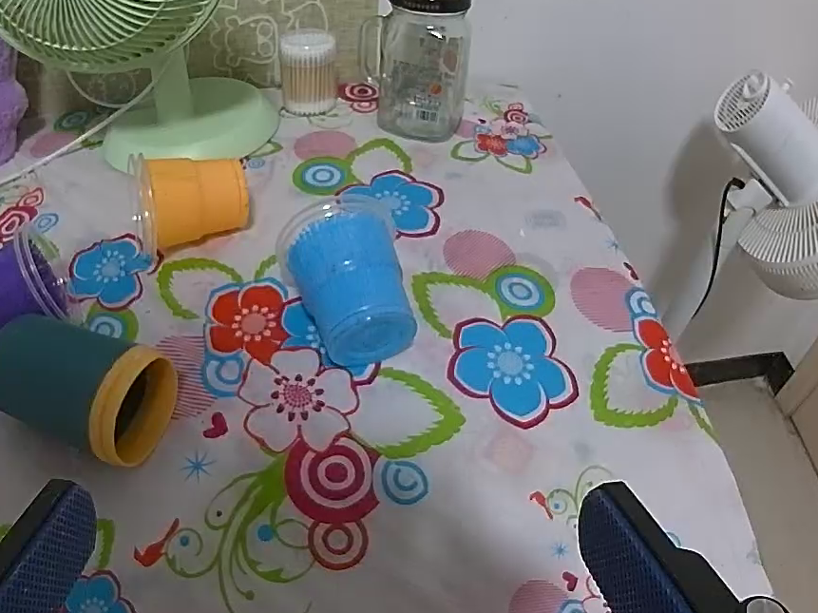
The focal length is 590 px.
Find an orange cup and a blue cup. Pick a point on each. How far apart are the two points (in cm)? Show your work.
Orange cup: at (195, 199), depth ≈ 39.3 cm
Blue cup: at (337, 255), depth ≈ 33.0 cm
Gap in the image plane ≈ 10.9 cm
Depth gap = 39.3 - 33.0 = 6.3 cm
Total distance = √(gap in the image plane² + depth gap²) = √(10.9² + 6.3²) = 12.6 cm
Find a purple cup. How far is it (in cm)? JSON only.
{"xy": [15, 280], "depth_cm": 32.3}
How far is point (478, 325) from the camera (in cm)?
37.1
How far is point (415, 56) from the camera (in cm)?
46.7
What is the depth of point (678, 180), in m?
0.744
